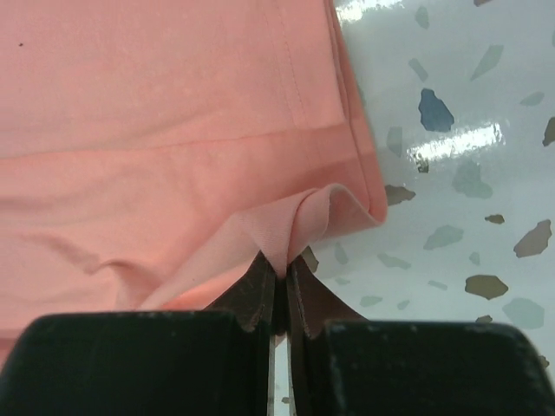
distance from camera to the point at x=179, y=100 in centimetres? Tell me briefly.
Roughly 17.6 centimetres.
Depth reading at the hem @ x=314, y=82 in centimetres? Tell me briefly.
Somewhere near 15.7 centimetres.
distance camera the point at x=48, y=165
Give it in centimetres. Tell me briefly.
Maybe 21.3 centimetres.
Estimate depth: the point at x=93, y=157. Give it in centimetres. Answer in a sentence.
I'd say 20.2 centimetres.
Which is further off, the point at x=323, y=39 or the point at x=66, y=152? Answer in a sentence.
The point at x=66, y=152, it's more distant.
